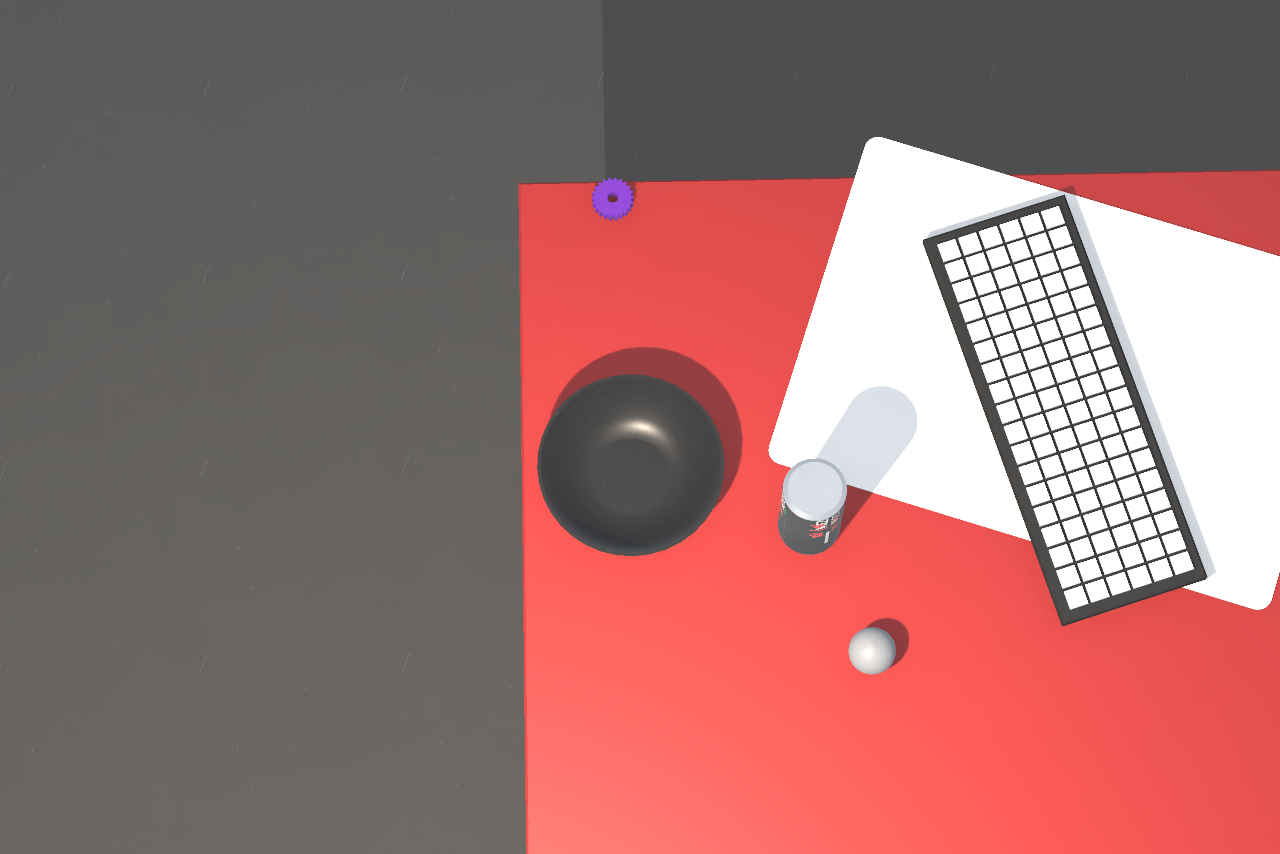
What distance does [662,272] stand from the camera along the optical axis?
3667 millimetres

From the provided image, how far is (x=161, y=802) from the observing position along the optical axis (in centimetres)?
415.8

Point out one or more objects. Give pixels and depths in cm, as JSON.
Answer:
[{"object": "keyboard", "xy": [1064, 410], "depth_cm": 361.7}, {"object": "bowl", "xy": [630, 465], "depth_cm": 361.9}]

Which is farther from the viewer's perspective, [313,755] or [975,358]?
[313,755]

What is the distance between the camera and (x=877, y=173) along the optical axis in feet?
12.101

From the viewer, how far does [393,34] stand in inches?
171.64

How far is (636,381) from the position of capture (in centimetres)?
359.8

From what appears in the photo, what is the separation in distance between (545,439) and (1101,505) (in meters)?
0.476

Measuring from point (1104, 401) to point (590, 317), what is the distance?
44.8 centimetres

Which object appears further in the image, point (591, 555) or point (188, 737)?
point (188, 737)

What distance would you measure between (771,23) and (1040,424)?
2.888 feet

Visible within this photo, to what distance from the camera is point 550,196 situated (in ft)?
12.089

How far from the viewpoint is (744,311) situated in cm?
365.8

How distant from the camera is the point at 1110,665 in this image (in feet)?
11.743

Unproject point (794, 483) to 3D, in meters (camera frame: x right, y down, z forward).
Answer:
(0.127, 0.047, 3.481)

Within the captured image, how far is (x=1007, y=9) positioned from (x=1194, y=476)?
0.889m

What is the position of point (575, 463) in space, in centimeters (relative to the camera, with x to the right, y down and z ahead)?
(-5.5, 3.1, 361.4)
